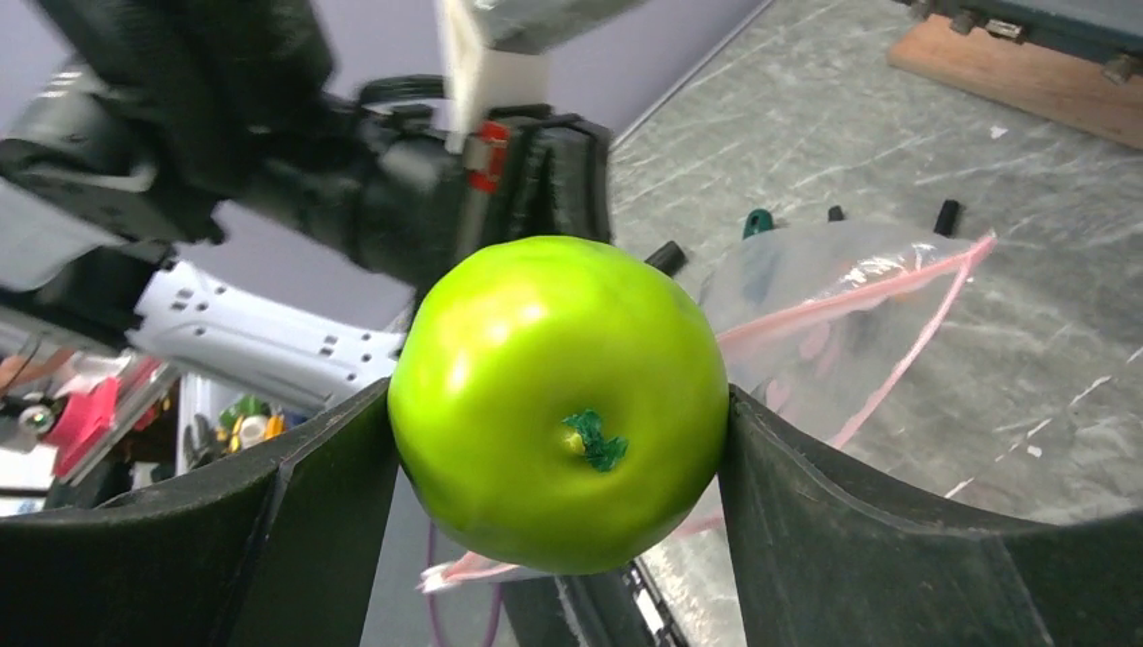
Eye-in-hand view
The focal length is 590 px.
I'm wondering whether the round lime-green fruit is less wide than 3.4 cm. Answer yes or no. no
